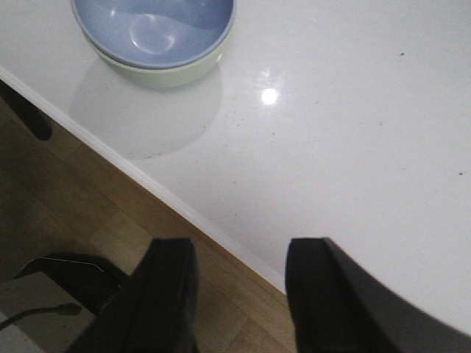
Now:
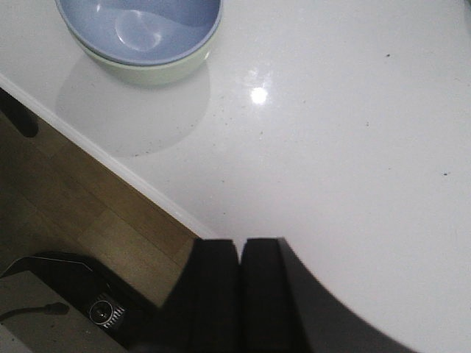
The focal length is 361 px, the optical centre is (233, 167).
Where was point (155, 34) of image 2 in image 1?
[168, 38]
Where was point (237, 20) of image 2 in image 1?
[248, 22]
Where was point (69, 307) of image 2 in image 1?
[81, 308]
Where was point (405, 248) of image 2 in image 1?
[420, 251]
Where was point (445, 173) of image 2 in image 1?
[461, 173]
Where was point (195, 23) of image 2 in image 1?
[207, 26]
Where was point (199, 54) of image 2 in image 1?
[212, 55]
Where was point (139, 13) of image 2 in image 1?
[152, 17]
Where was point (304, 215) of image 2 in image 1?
[317, 216]
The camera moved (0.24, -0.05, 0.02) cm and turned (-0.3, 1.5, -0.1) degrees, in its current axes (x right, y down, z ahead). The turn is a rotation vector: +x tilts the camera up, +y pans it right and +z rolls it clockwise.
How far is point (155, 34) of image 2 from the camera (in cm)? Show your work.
Match in image 1: (168, 38)
Lens distortion: small
Corrected for the turn = (168, 38) rotated by (0.3, -1.5, 0.1) degrees = (158, 35)
Shift in x = 158 - 155 = 3 px, too small to triangulate
Estimated depth ≈ 35.5 cm
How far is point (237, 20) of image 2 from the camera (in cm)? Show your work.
Match in image 1: (248, 22)
Lens distortion: small
Corrected for the turn = (248, 22) rotated by (0.3, -1.5, 0.1) degrees = (239, 20)
Shift in x = 239 - 237 = 2 px, too small to triangulate
Estimated depth ≈ 39.0 cm
